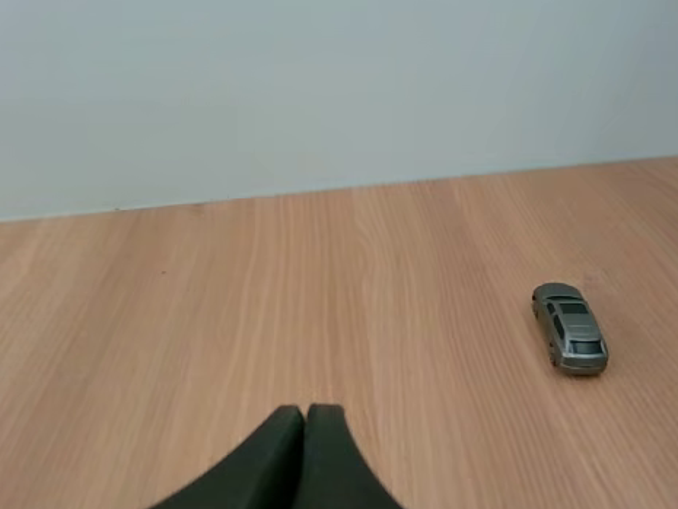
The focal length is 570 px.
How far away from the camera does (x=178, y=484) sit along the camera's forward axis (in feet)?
0.838

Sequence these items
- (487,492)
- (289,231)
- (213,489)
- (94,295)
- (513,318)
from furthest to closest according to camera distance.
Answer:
(289,231), (94,295), (513,318), (487,492), (213,489)

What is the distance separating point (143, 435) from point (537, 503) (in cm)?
18.9

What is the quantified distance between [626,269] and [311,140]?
0.257 metres

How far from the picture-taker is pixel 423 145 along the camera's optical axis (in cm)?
47.2

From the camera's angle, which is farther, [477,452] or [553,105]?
[553,105]

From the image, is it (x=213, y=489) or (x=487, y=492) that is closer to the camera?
(x=213, y=489)

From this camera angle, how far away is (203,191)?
0.487 metres

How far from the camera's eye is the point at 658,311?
31.9 centimetres

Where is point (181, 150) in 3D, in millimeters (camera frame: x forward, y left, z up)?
(466, 126, 83)

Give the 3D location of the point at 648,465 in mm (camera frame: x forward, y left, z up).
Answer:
(237, -136, -93)

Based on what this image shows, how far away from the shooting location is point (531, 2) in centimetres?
41.3

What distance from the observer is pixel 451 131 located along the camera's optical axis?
1.530ft

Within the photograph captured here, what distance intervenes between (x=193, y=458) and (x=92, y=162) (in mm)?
294

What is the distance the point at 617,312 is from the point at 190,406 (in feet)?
0.810

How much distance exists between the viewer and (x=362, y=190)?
48.3 cm

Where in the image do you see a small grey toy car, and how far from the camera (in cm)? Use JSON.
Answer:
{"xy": [570, 331], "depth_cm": 28.3}

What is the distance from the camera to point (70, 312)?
376 millimetres
